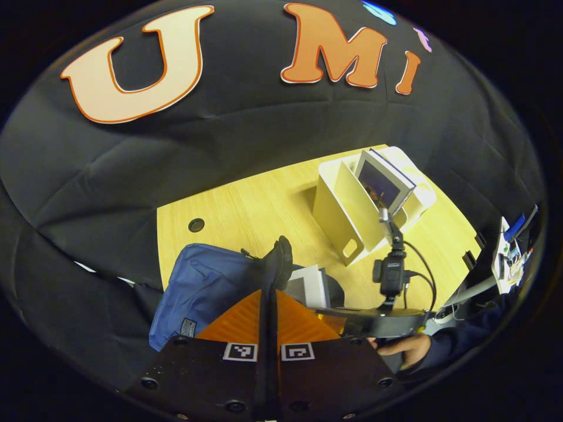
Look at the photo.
The estimated distance from the desk at (251, 211) to the cream bookshelf at (345, 217) is thirty-one centimetres.
From the viewpoint of this photo, pixel (234, 102) is thirty-six centimetres away.
The depth of the desk at (251, 211) minus the depth of the cream bookshelf at (345, 217) comes out to eighteen centimetres.
Looking at pixel (140, 217) and pixel (195, 252), the camera sits closer to pixel (195, 252).
Pixel (403, 235) lies at roughly fifty-five centimetres from the camera.
